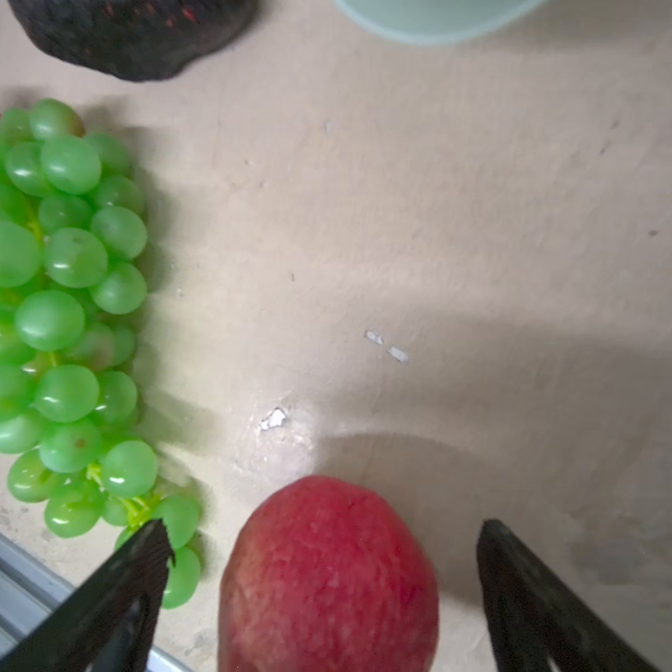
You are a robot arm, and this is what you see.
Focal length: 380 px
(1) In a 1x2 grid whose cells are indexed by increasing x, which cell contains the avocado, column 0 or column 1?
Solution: column 0
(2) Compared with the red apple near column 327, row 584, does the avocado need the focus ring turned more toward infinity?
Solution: yes
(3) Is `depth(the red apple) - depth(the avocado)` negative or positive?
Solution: negative
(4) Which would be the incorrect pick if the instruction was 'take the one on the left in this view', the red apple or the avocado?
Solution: the red apple
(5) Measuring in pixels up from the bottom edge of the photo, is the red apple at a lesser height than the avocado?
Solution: yes
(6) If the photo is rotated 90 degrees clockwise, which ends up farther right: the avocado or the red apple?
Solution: the avocado
